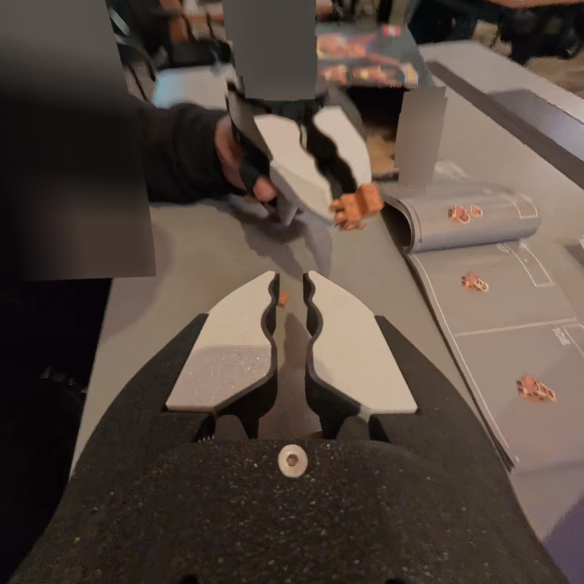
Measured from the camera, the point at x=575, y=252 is 257 millimetres away.
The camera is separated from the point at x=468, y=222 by 235 millimetres.
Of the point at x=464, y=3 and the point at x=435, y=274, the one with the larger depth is the point at x=464, y=3.
